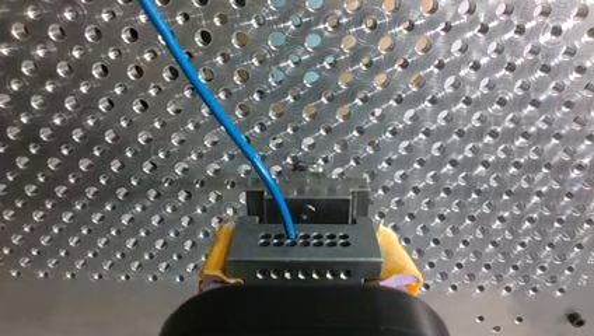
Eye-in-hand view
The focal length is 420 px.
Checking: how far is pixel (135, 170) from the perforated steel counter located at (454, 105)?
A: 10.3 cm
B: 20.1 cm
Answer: B
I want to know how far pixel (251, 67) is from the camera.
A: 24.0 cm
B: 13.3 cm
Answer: A
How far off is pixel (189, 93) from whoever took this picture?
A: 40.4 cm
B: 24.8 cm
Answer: B
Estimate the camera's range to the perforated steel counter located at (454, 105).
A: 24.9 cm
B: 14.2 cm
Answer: A
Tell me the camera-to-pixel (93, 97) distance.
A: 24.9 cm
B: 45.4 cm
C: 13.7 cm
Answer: A
